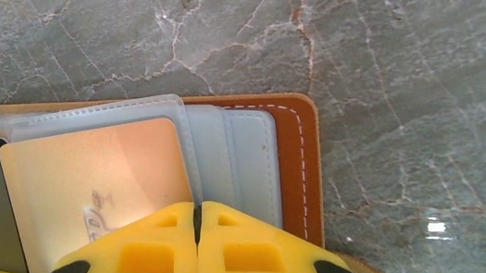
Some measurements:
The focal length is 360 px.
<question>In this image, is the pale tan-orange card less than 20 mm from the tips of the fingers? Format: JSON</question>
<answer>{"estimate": false}</answer>
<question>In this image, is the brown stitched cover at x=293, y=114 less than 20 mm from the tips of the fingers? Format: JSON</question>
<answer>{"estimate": false}</answer>
